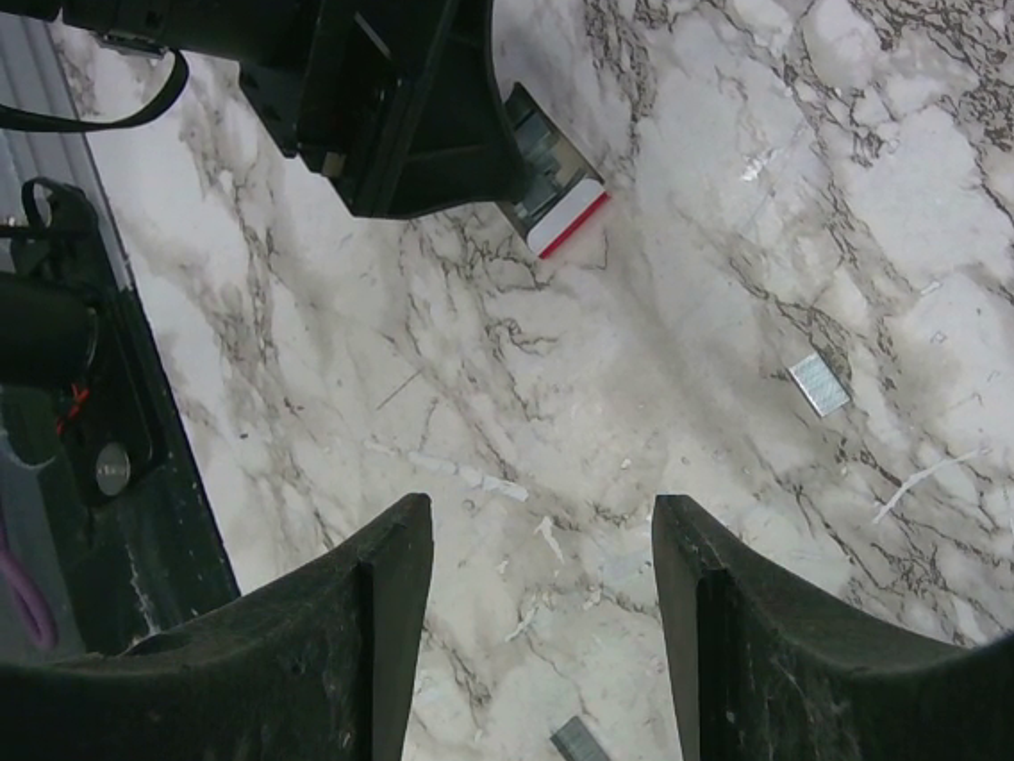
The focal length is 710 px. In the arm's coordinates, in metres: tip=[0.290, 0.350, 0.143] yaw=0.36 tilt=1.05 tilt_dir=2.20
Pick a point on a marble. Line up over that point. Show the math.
Marble: pixel (882, 179)
Where the gripper would land: (692, 501)
Error right in the image ≈ 0.072 m
Error up in the image ≈ 0.111 m
Image right, in the arm's axes = (cos(yaw), sin(yaw)) = (cos(0.36), sin(0.36)) = (0.936, 0.352)
Image up, in the arm's axes = (-sin(yaw), cos(yaw)) = (-0.352, 0.936)
Move = error right × image right + error up × image up = 0.072 × (0.936, 0.352) + 0.111 × (-0.352, 0.936) = (0.028, 0.129) m
New position = tip + move = (0.290, 0.350) + (0.028, 0.129) = (0.318, 0.479) m
Distance to move = √(0.028² + 0.129²) = 0.132 m
Lined up to begin with (within 0.02 m)? 0.132 ≥ 0.02, so no
